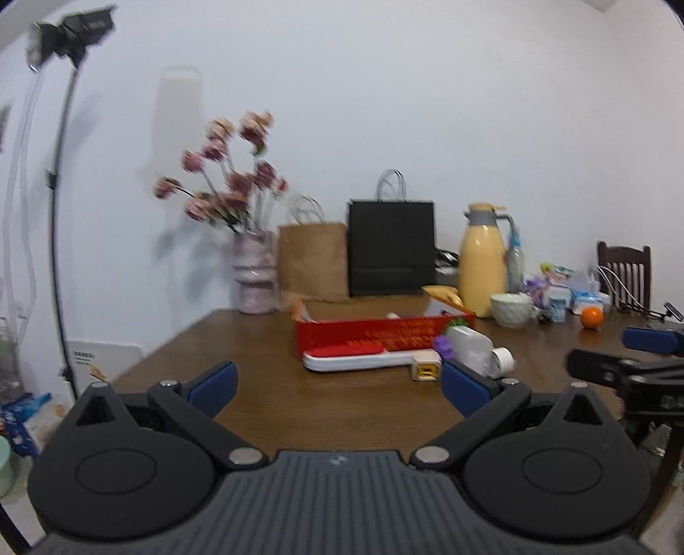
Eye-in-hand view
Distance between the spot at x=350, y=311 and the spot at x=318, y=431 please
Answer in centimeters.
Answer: 45.2
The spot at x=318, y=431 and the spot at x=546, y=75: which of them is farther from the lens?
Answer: spot at x=546, y=75
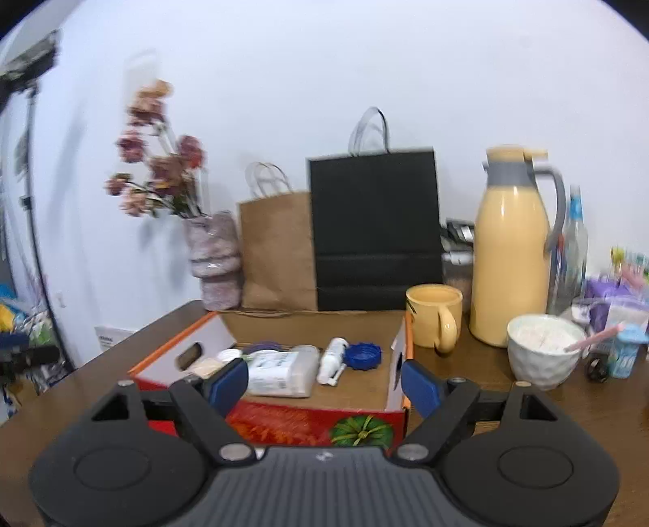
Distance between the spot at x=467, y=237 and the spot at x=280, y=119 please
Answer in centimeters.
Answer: 50.3
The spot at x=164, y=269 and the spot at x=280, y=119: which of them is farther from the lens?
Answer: spot at x=164, y=269
